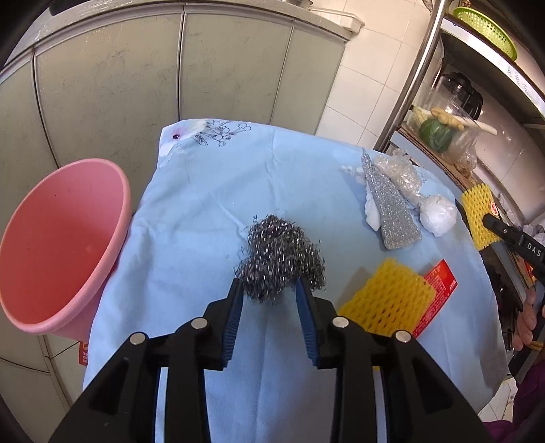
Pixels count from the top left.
In this image, which is closer: the spot at pixel (148,244) or the spot at pixel (358,97)? Reply in plain English.

Out of the spot at pixel (148,244) and the spot at pixel (358,97), closest to the camera is the spot at pixel (148,244).

Report the depth value at the spot at pixel (279,406). Give it in inches. Roughly is fine. Reply in plain English.

From where the picture was taken, the spot at pixel (279,406) is about 4 in away.

How far away from the viewer does the spot at pixel (317,96) sit (inches)? Roughly is fine. Reply in plain English.

The spot at pixel (317,96) is at a depth of 33 in.

dist the spot at pixel (148,244) to the spot at pixel (333,80) (inches)? Roughly is fine. Reply in plain English.

Taking depth into account, the spot at pixel (148,244) and the spot at pixel (333,80) are 43 in apart.

